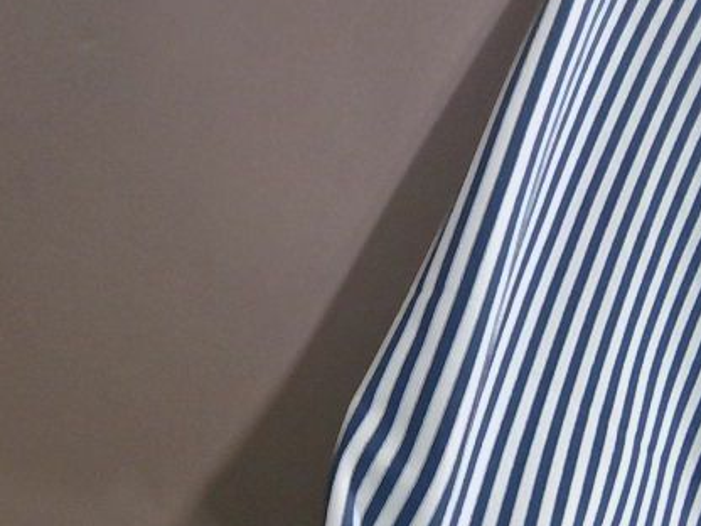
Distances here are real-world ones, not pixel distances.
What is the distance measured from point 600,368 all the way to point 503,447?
3.6 cm

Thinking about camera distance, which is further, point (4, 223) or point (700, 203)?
point (700, 203)

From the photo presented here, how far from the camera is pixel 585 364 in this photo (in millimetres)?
221

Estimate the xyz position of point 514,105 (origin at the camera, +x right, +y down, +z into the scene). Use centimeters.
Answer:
(4.5, -4.4, 22.4)

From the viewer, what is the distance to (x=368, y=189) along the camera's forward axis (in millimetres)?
218

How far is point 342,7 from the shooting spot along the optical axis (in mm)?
225

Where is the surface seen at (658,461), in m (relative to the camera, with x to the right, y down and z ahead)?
(0.087, 0.056, 0.223)

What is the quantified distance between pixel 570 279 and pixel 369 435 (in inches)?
2.82

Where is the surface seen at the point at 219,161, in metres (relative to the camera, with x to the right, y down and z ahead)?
(-0.036, -0.028, 0.214)

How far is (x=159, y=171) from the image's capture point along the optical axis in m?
0.21

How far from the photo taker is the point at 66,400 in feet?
0.66

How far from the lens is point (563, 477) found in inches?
8.50

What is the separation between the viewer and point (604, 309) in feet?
0.73

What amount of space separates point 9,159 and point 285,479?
113 mm

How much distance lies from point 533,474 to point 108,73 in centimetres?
15.9

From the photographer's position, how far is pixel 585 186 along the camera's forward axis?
227mm

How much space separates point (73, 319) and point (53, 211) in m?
0.03

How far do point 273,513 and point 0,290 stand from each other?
9.3 centimetres

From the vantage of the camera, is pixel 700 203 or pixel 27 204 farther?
pixel 700 203

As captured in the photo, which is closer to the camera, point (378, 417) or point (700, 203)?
point (378, 417)

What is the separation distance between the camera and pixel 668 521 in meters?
0.22
